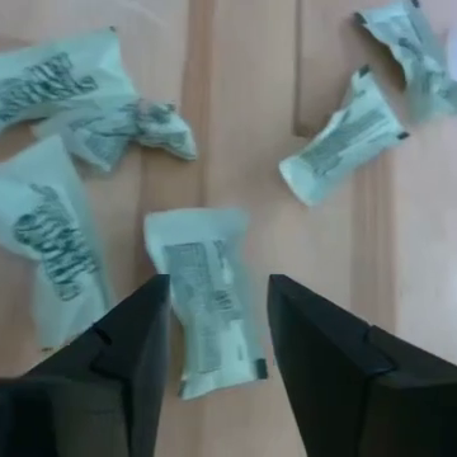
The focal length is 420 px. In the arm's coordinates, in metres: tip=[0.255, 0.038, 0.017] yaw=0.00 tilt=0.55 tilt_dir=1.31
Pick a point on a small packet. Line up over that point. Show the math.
Small packet: at (196, 236)
Going straight down, the gripper lands at: (206, 297)
Error right in the picture ≈ -0.004 m
Error up in the picture ≈ 0.020 m
Picture right, in the arm's axes = (cos(yaw), sin(yaw)) = (cos(0.00), sin(0.00)) = (1.000, 0.000)
Picture up, in the arm's axes = (-sin(yaw), cos(yaw)) = (0.000, 1.000)
Move = error right × picture right + error up × picture up = -0.004 × (1.000, 0.000) + 0.020 × (0.000, 1.000) = (-0.004, 0.020) m
Target = tip + move = (0.255, 0.038) + (-0.004, 0.020) = (0.251, 0.058) m
Length of the move = √((-0.004)² + 0.020²) = 0.02040 m
Lined up to begin with (within 0.02 m)? 0.02040 ≥ 0.02, so no
